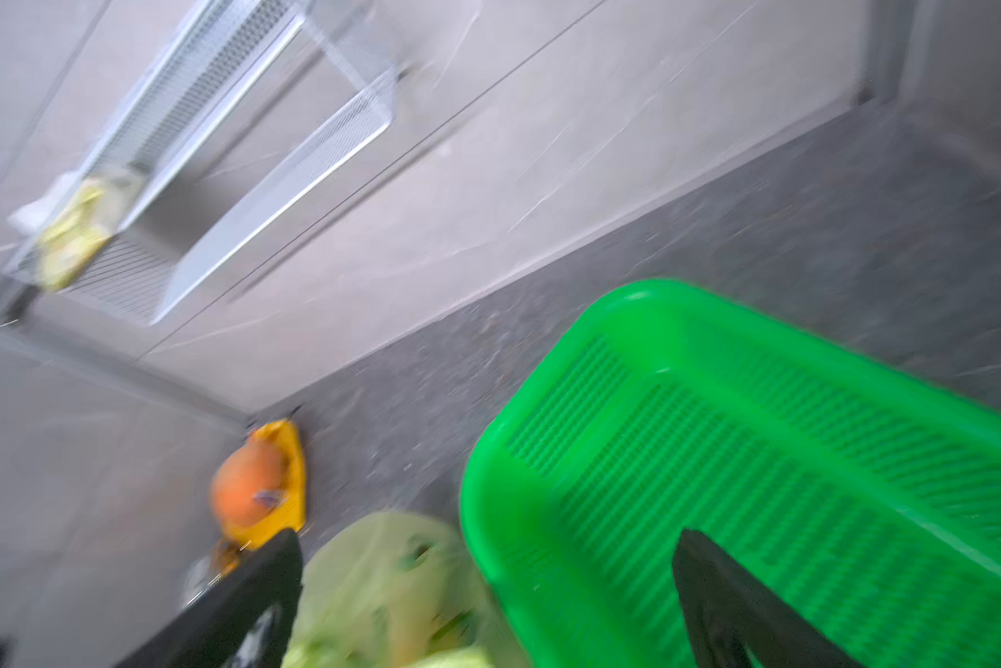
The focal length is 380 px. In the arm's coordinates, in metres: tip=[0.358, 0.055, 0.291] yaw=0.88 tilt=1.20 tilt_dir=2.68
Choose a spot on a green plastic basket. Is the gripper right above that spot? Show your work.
Green plastic basket: pixel (880, 496)
Spot straight below the gripper: (690, 619)
Error right in the image ≈ 0.139 m
Error up in the image ≈ 0.060 m
Image right, in the arm's axes = (cos(yaw), sin(yaw)) = (cos(0.88), sin(0.88)) = (0.637, 0.771)
Image up, in the arm's axes = (-sin(yaw), cos(yaw)) = (-0.771, 0.637)
Move = error right × image right + error up × image up = 0.139 × (0.637, 0.771) + 0.060 × (-0.771, 0.637) = (0.042, 0.145) m
Target = tip + move = (0.358, 0.055) + (0.042, 0.145) = (0.400, 0.200) m
Length of the move = √(0.042² + 0.145²) = 0.151 m
Lined up (within 0.02 m)? 0.151 ≥ 0.02, so no
